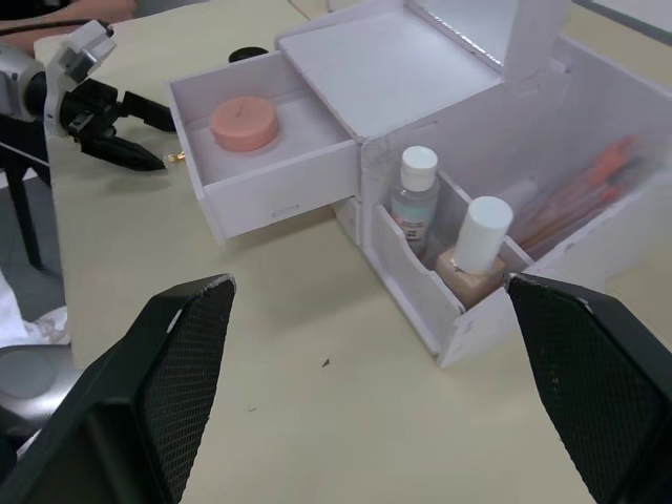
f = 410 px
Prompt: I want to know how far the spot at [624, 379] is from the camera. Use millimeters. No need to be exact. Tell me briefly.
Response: Somewhere near 63 millimetres.

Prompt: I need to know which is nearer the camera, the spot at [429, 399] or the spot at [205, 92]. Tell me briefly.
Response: The spot at [429, 399] is nearer the lens.

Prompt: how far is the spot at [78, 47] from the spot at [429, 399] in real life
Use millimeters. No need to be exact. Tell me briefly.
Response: 395 millimetres

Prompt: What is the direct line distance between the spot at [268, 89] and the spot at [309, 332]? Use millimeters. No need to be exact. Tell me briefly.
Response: Looks like 213 millimetres.

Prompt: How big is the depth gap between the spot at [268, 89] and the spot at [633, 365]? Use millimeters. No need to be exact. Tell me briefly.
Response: Looks like 303 millimetres.

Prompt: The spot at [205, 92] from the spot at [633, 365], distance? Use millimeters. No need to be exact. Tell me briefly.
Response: Estimated: 353 millimetres.

